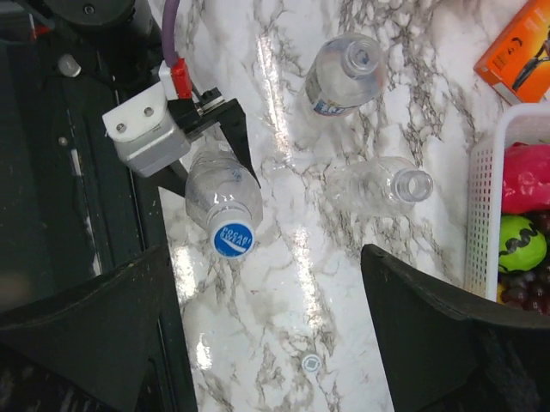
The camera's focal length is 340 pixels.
Q1. If this camera image were flipped horizontally once, which side of the whitish round plastic cap seen at (229,229) would the labelled bottle seen at (346,75) be on: left or right?
A1. Left

Q2. If the gripper were directly over the whitish round plastic cap seen at (229,229) but should be over the labelled bottle seen at (346,75), which way should it shift to correct the error, left or right?
A2. Right

Q3. In a camera coordinate system whose z axis points into the scene, would the whitish round plastic cap seen at (229,229) sit at a lower z than the labelled bottle seen at (346,75)?
A3. Yes

Q4. Moving your eyes downward from the top of the picture, which do you hit first: the labelled bottle seen at (346,75) or the whitish round plastic cap seen at (229,229)?
A4. The labelled bottle

